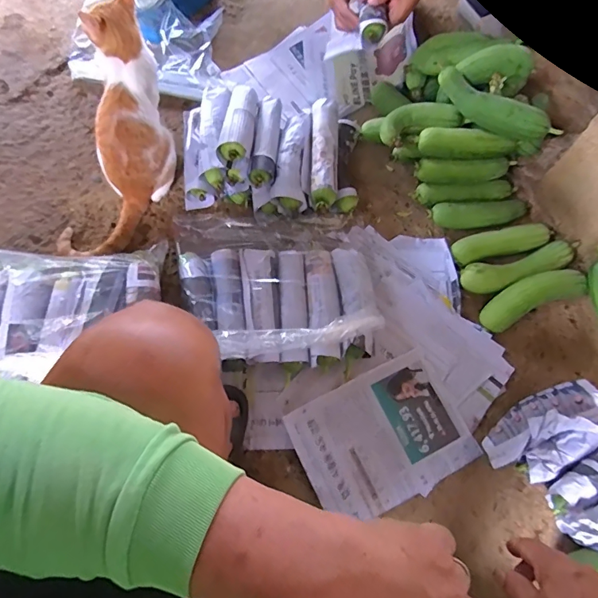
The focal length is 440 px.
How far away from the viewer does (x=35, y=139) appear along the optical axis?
3.029ft

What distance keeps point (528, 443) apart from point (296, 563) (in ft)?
2.043

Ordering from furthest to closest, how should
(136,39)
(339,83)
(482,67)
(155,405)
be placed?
(339,83), (482,67), (136,39), (155,405)

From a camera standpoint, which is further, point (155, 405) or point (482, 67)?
point (482, 67)

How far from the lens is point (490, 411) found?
75.1 cm

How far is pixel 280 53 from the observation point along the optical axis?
3.316ft

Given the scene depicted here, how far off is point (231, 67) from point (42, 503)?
3.256 ft

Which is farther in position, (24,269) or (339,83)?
(339,83)

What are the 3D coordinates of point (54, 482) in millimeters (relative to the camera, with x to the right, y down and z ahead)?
(-120, 90, 218)

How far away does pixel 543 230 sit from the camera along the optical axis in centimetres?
83.1

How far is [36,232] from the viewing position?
0.851m

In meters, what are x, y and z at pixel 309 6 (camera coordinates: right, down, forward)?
(0.026, -0.725, 1.100)

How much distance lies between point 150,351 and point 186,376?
3.0cm

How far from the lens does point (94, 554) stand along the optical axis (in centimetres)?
21.7

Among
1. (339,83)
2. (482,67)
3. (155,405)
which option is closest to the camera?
(155,405)

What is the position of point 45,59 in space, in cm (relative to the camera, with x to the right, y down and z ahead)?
(-57.2, -53.8, 99.9)

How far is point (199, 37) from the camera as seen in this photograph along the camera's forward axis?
922 mm

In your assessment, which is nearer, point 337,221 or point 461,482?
point 461,482

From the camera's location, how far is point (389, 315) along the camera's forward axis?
798mm

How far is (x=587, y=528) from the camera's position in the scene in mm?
613

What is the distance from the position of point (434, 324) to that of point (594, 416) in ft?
0.908

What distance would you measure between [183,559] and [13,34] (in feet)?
4.144
